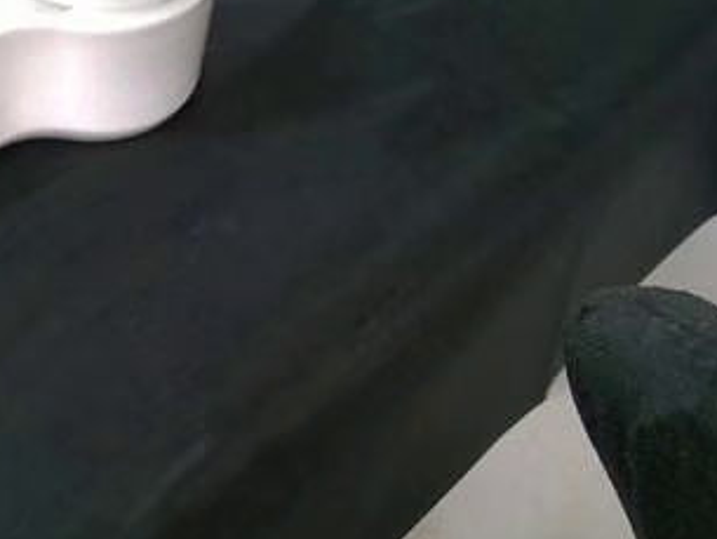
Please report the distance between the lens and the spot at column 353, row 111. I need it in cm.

Around 29.1 cm.

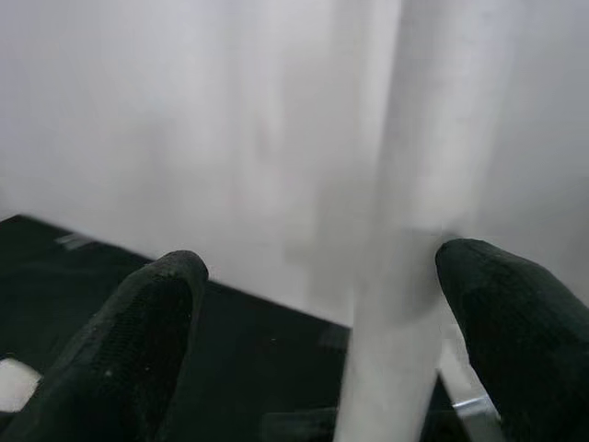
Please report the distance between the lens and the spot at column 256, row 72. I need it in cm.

Around 38.0 cm.

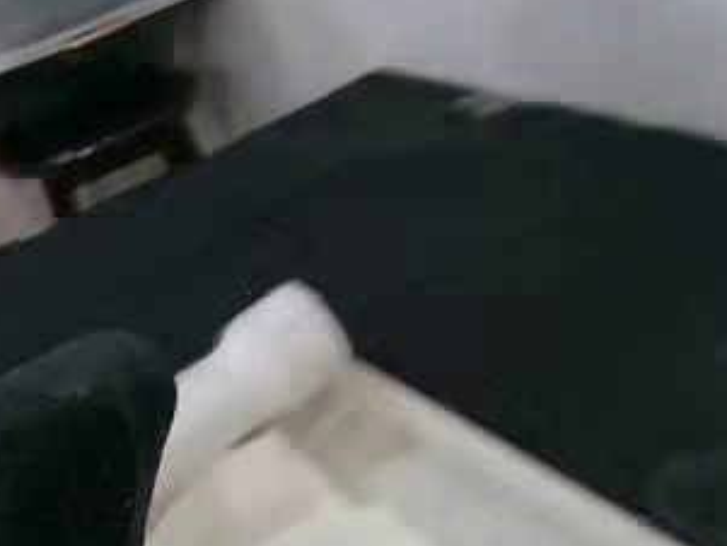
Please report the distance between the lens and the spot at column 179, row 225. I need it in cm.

Around 73.3 cm.

